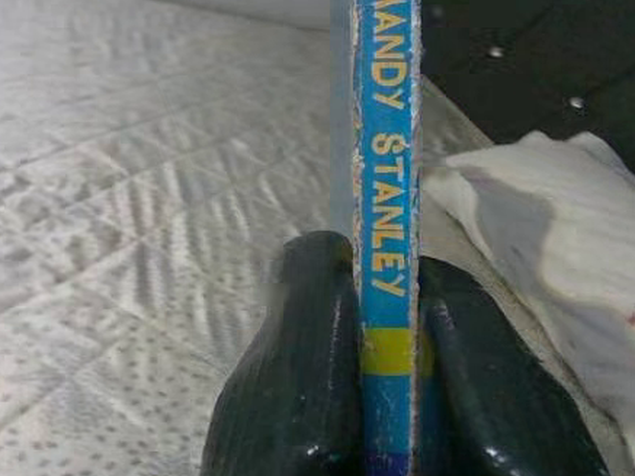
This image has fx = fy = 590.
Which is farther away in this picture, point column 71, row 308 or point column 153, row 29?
Point column 153, row 29
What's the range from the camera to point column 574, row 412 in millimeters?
66 mm
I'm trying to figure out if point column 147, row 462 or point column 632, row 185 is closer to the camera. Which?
Point column 147, row 462
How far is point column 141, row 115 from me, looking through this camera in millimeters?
967 mm
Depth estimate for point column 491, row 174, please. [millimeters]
929 mm
